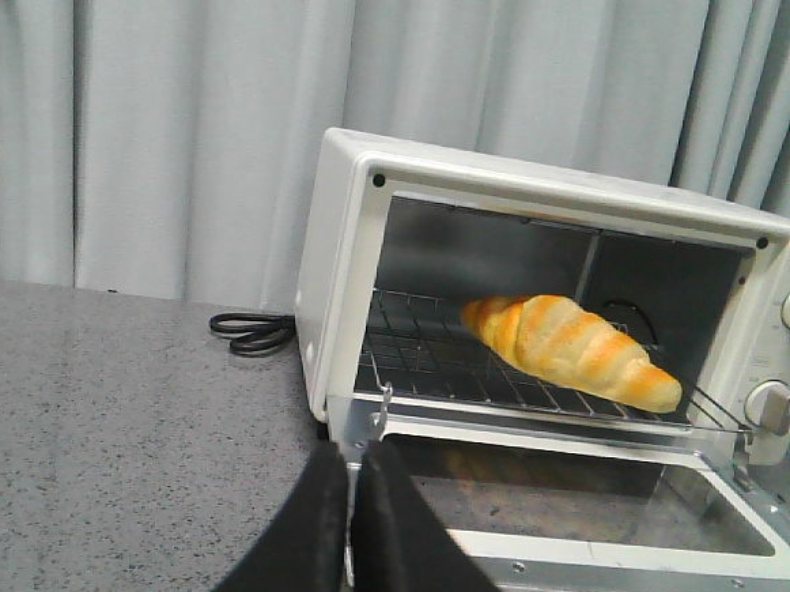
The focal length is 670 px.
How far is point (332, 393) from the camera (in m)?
0.44
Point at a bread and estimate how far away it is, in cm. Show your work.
Location: (543, 334)
Endpoints: (469, 303), (680, 391)
Size in pixels = √((680 − 469)² + (391 − 303)²) = 229 px
True size ≈ 15.2 cm
Depth = focal length × true size / size in pixels = 670 × 15.2 / 229 = 44.5 cm
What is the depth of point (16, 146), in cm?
63.2
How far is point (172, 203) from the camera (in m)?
0.66
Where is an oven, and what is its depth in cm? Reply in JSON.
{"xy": [622, 517], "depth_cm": 44.4}
